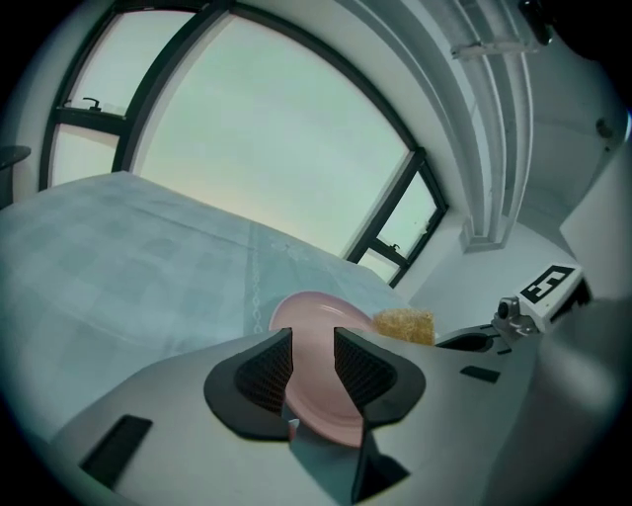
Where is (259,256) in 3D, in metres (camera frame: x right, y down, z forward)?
(-0.136, 0.004, 0.349)

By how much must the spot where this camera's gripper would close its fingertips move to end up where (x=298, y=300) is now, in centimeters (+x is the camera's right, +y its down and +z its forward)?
(-3.7, 2.5, 13.7)

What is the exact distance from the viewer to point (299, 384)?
13.5 centimetres

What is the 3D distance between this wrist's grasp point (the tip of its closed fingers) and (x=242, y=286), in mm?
181

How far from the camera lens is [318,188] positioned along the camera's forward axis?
891mm

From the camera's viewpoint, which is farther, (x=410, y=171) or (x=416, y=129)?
(x=410, y=171)

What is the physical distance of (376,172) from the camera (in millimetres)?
966

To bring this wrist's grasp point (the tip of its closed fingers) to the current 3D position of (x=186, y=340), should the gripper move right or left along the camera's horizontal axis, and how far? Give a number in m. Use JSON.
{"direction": "left", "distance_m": 0.143}

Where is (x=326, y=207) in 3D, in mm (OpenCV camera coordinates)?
(73, -322, 977)

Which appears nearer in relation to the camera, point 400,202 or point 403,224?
point 400,202

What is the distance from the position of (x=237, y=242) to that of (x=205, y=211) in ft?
0.580

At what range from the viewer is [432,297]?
1260 millimetres

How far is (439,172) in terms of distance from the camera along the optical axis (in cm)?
100.0

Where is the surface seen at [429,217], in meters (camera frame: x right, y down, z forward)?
(1.278, -0.417, 1.426)

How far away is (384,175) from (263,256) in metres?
1.100

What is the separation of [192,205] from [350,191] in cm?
91.1

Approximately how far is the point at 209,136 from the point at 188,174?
0.736 feet

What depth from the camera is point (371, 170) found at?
94.6cm

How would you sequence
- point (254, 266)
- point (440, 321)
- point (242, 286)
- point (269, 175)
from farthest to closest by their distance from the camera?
1. point (440, 321)
2. point (269, 175)
3. point (254, 266)
4. point (242, 286)

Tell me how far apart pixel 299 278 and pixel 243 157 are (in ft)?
2.376

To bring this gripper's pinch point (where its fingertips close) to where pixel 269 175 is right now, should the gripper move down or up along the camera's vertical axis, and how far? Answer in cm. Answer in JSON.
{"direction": "up", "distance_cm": 49.5}

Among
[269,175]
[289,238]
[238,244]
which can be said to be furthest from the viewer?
[269,175]

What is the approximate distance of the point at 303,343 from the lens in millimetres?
194

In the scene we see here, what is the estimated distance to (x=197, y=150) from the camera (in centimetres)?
55.2

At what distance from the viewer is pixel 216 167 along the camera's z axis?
2.077ft

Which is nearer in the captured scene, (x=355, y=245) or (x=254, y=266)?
(x=254, y=266)

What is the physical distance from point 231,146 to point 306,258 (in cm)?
70.1
